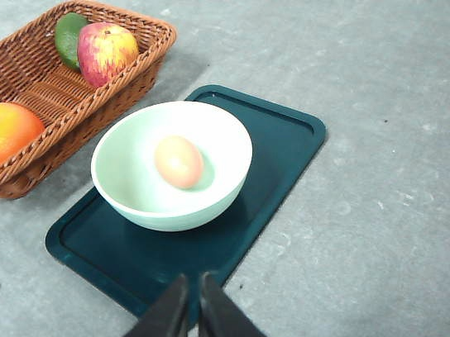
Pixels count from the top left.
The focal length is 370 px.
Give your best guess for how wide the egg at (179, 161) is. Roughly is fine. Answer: Probably around 5 centimeters.
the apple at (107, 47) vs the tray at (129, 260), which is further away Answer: The apple, by depth.
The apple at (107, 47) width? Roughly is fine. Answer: I'd say 7 centimeters.
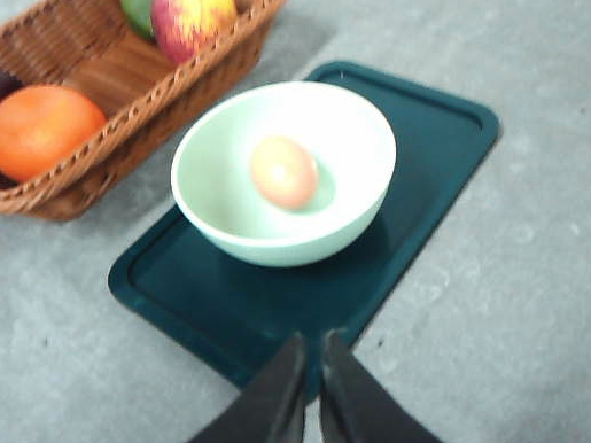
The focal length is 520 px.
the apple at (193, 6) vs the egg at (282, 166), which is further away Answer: The apple, by depth.
